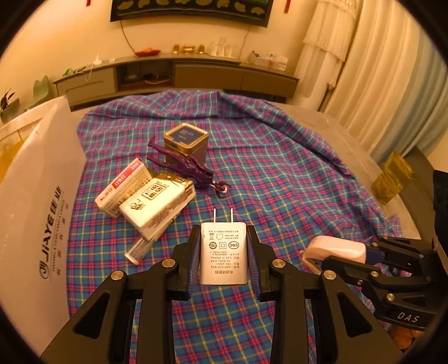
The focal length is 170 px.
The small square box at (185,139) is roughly 5.9 centimetres across.
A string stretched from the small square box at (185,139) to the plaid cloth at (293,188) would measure 16.8 centimetres.
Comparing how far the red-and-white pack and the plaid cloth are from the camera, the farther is the plaid cloth.
